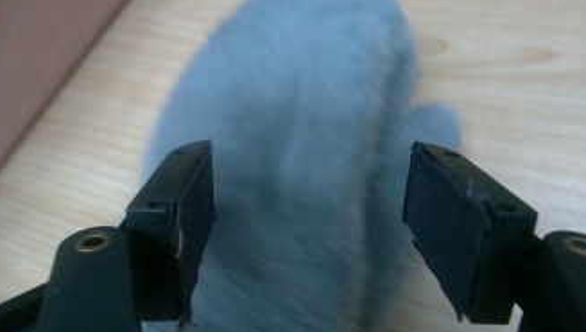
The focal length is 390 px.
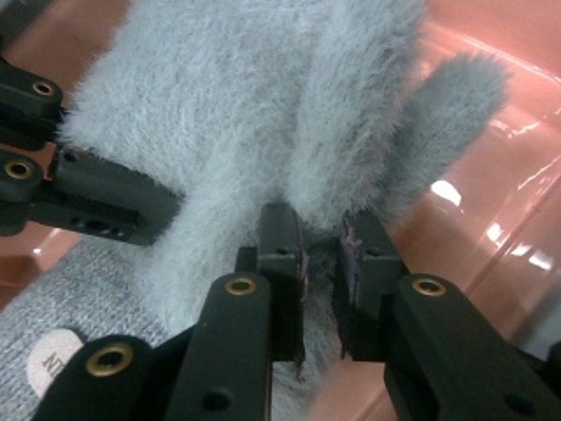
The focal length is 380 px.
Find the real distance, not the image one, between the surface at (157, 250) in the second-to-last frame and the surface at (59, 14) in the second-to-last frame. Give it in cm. About 22.6 cm.
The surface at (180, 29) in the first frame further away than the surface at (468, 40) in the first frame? Yep
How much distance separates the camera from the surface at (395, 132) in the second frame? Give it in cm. 9.4 cm from the camera.
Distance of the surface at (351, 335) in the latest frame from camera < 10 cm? Yep
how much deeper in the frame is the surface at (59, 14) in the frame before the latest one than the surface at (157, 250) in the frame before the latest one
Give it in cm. 15.9 cm more distance.
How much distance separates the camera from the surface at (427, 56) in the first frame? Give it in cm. It's about 20.9 cm away.
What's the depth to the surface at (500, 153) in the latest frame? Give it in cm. Somewhere near 15.7 cm.
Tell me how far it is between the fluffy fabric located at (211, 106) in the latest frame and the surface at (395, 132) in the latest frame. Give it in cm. It's about 4.8 cm.
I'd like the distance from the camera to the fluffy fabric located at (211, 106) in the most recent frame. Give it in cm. Estimated at 10.2 cm.
